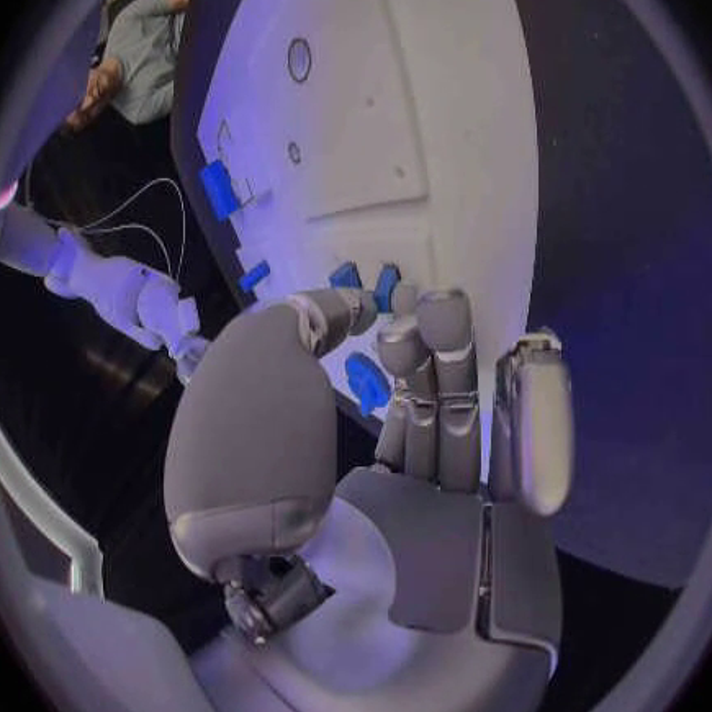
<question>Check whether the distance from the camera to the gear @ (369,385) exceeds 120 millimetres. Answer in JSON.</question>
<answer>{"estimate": true}</answer>
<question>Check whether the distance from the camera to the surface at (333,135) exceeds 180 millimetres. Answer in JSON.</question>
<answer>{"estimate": false}</answer>
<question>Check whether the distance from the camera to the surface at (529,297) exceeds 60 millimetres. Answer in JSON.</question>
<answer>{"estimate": true}</answer>
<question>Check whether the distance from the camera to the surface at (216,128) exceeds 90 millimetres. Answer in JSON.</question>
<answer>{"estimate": true}</answer>
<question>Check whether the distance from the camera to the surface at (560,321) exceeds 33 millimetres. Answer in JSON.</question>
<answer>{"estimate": true}</answer>
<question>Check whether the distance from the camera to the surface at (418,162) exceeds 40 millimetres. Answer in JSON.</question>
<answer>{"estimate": true}</answer>
